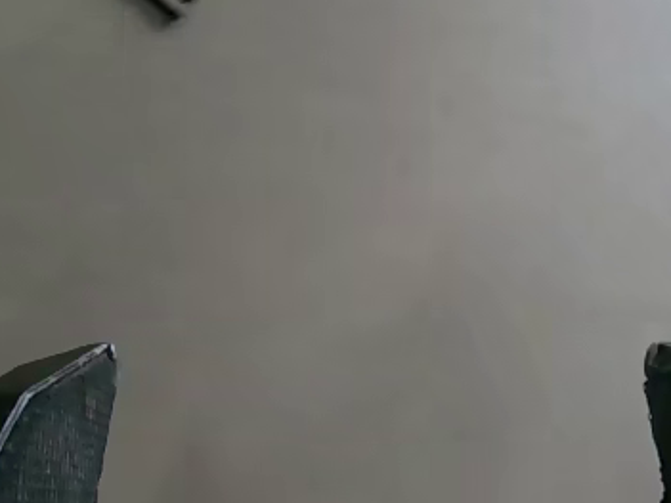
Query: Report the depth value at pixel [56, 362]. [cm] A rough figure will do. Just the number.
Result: 9
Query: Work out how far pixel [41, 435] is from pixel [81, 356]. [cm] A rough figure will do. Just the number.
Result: 2
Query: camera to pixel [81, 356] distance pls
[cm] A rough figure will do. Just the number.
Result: 9
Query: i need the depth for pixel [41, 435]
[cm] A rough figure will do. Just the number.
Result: 7
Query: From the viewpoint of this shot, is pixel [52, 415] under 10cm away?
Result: yes
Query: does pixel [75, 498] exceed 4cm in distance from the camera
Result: yes
